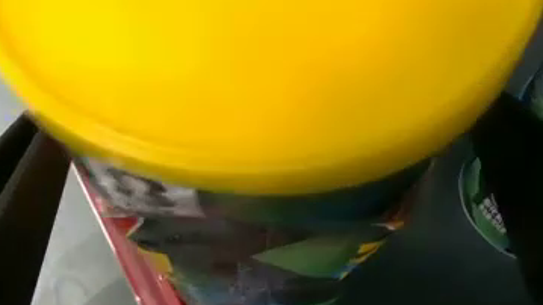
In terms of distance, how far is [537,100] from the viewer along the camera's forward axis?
20.0cm

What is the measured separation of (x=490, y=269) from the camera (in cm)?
23.9

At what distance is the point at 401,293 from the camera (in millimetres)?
234

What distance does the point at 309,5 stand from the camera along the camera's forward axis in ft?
0.184

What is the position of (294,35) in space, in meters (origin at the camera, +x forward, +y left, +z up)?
(0.055, -0.003, 0.013)

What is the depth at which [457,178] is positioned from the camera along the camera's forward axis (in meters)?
0.264

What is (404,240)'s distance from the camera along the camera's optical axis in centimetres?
24.7

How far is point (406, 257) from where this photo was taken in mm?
242

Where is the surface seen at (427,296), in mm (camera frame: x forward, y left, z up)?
(234, -70, -65)

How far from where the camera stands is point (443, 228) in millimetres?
249

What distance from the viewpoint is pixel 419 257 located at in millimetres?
242

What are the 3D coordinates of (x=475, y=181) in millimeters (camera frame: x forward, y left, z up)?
(247, -99, -14)
